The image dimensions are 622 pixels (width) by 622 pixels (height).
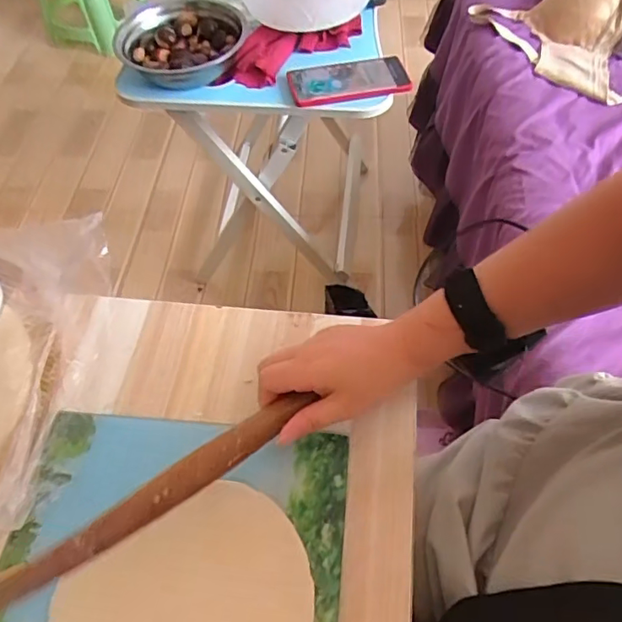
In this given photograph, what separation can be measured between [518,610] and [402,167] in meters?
1.206

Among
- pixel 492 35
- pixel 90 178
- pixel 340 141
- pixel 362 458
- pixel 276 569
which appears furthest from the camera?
pixel 90 178

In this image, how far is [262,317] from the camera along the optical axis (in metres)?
0.506

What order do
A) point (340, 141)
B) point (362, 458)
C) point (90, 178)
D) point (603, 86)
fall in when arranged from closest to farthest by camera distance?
point (362, 458)
point (603, 86)
point (340, 141)
point (90, 178)

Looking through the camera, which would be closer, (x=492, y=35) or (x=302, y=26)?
(x=302, y=26)

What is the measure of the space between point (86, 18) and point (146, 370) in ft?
5.774

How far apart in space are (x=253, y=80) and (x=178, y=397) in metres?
0.497

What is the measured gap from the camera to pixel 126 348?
1.620 feet

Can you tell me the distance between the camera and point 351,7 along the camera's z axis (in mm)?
712

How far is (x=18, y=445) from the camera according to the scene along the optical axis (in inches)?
14.60

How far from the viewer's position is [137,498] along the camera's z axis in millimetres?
359

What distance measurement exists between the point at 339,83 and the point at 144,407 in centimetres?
50.3

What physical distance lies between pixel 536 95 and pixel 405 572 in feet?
2.245

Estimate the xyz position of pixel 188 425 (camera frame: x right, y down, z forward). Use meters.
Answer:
(-0.102, 0.096, 0.454)

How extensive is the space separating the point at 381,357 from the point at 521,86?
1.956ft

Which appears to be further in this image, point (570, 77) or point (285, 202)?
point (285, 202)

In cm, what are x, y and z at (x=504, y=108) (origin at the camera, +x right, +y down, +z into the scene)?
(28.8, -30.2, 76.6)

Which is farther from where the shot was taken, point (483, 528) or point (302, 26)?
point (302, 26)

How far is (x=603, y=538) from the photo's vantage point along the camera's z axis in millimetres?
286

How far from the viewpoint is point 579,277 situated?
33.3 centimetres

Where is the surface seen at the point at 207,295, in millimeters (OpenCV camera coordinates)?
(-249, -38, 1295)

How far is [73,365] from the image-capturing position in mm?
481

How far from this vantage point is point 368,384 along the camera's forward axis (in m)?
0.391
